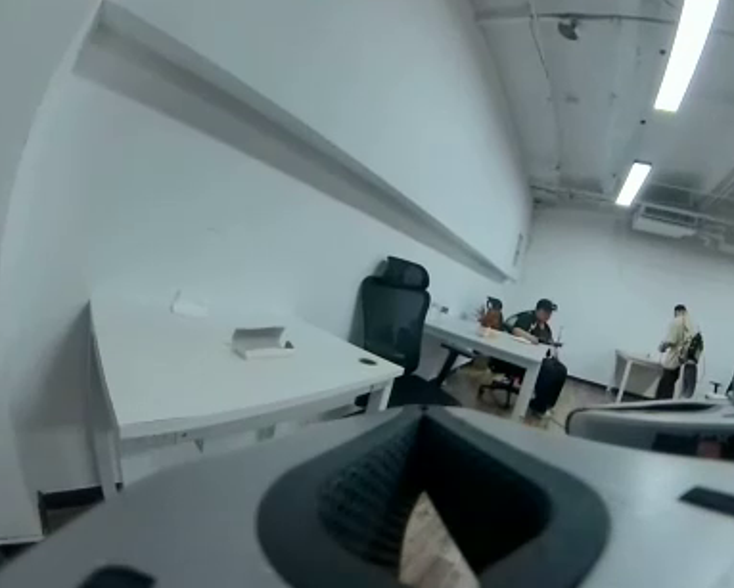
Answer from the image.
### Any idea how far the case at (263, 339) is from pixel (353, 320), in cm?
64.7 centimeters

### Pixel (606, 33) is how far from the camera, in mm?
883 millimeters

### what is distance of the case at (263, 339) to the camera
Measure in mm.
724 millimeters

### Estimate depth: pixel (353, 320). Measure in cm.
134.0 centimeters

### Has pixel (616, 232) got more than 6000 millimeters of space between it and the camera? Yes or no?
No

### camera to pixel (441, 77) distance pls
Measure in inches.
41.2 inches

